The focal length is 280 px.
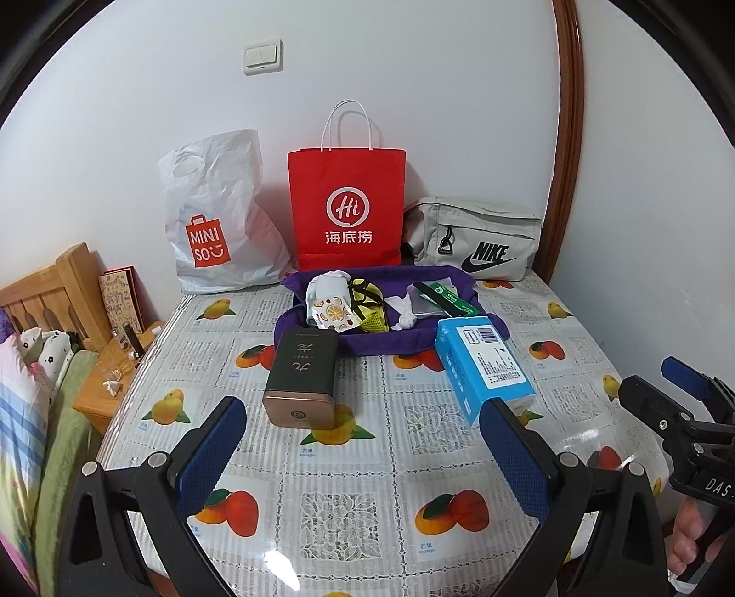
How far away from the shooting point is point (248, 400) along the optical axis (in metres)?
0.352

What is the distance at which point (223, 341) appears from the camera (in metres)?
0.441

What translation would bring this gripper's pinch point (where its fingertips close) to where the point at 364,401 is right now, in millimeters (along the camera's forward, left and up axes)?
(233, -3, -74)

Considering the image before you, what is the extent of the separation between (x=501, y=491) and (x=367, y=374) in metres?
0.246

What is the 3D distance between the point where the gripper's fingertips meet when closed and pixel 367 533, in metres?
0.204

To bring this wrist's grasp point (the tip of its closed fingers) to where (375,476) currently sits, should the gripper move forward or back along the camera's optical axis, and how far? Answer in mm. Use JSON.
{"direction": "forward", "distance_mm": 147}

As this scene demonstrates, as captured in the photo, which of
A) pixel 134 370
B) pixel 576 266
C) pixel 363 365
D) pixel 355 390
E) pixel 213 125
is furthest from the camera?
pixel 576 266

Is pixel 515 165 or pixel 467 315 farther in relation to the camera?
pixel 515 165

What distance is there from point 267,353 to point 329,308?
122 mm

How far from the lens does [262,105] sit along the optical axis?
471 mm

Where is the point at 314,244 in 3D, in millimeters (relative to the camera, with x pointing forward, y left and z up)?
(577, 101, 158)

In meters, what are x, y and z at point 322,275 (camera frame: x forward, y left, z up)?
(0.469, 0.067, 0.074)

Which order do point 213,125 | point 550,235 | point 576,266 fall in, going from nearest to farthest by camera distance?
point 213,125 → point 576,266 → point 550,235

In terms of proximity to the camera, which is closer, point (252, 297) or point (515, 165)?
point (252, 297)

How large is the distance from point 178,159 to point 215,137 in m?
0.084

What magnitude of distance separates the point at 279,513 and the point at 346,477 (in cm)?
8.5

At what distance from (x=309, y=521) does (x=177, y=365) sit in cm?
32.3

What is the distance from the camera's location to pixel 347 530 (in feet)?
0.742

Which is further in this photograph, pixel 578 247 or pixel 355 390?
pixel 578 247

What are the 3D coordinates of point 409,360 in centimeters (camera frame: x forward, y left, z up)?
(42.0, -7.1, -6.3)

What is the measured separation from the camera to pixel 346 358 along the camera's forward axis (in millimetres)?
425

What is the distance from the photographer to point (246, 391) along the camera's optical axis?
0.364m

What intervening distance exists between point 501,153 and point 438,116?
0.199 meters

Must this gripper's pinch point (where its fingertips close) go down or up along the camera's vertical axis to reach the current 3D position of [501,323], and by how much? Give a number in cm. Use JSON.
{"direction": "up", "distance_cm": 2.7}

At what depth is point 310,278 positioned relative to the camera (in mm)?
556

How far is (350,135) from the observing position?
1.783 ft

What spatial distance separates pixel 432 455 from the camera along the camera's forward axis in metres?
0.298
